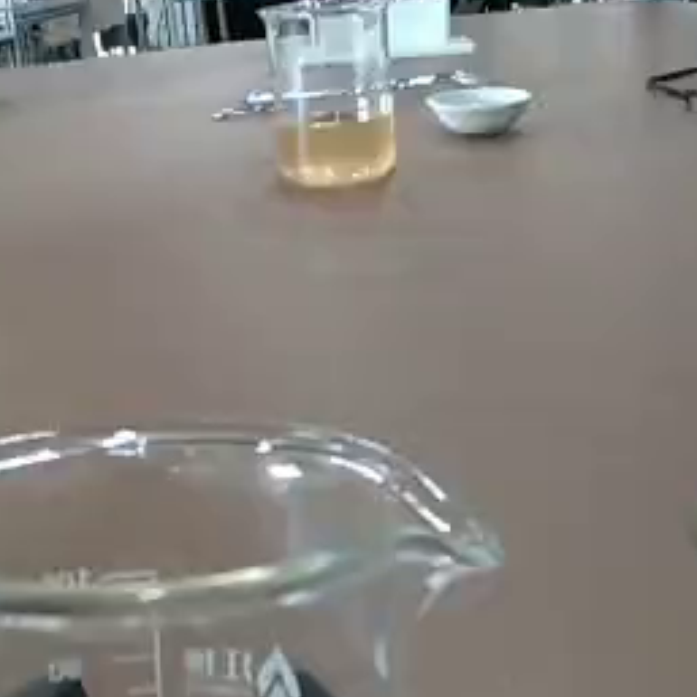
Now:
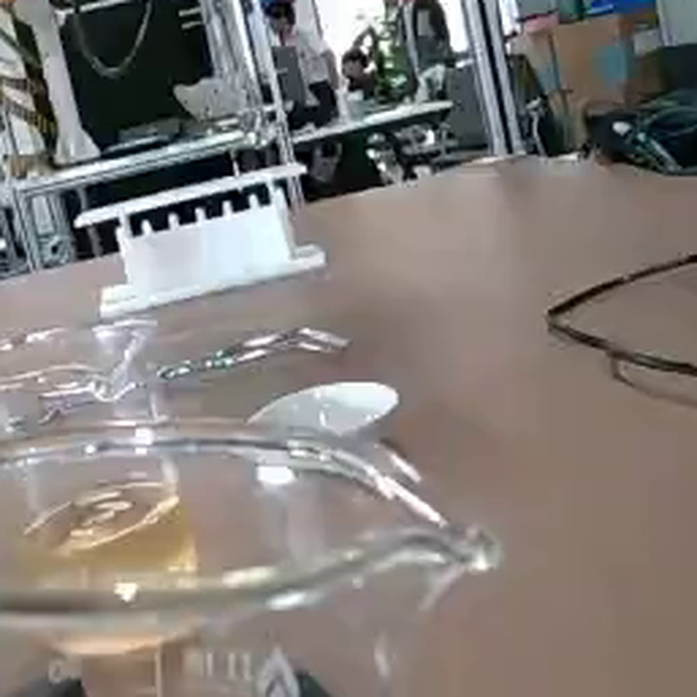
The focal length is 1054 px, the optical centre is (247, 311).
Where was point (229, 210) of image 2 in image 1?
out of view
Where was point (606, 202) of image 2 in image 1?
out of view
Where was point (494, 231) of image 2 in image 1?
[621, 40]
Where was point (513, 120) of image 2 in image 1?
out of view
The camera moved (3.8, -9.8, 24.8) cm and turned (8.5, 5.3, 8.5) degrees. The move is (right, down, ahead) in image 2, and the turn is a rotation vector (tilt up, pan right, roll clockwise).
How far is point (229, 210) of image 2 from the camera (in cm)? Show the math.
Match in image 1: out of view, so can't triangulate
Depth by eye ~ 103.5 cm
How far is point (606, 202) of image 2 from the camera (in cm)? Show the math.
Match in image 1: out of view, so can't triangulate
Depth by eye ~ 97.4 cm
